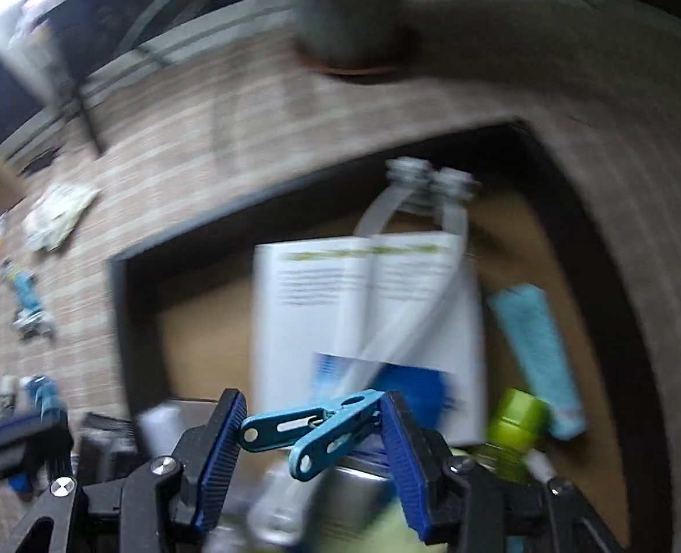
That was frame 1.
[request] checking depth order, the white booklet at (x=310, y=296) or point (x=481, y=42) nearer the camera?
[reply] Should be the white booklet at (x=310, y=296).
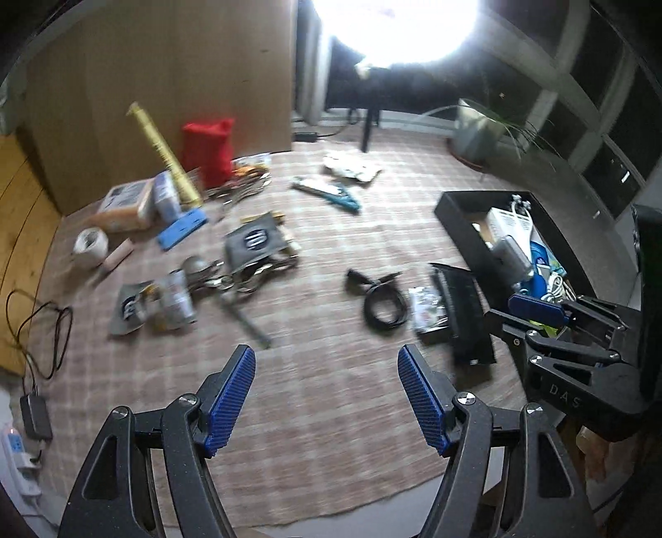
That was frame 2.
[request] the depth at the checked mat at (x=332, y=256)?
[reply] 323mm, roughly.
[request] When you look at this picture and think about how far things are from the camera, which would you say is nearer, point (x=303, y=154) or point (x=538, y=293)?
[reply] It's point (x=538, y=293).
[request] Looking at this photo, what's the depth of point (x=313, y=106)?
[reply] It's about 483mm away.
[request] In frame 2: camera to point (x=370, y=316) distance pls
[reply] 283mm or so.
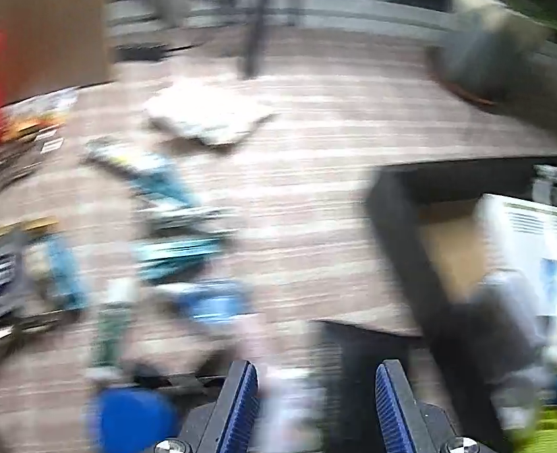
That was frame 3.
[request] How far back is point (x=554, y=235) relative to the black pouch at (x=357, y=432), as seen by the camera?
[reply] That's about 90mm.
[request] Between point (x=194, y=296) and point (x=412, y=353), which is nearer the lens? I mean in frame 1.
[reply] Point (x=412, y=353).
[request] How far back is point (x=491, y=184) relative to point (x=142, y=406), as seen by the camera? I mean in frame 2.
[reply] Just about 282mm.
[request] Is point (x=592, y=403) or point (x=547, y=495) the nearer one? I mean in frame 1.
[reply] It looks like point (x=547, y=495) is nearer.
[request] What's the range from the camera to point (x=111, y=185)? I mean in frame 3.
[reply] Maybe 318mm.
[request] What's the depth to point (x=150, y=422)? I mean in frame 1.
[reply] The camera is 149mm from point (x=150, y=422).
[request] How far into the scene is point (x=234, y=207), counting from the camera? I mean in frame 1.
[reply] Somewhere near 213mm.
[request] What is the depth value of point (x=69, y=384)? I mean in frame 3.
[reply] I'd estimate 228mm.
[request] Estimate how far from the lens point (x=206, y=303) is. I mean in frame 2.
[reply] 272mm.
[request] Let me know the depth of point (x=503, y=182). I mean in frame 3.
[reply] Approximately 352mm.
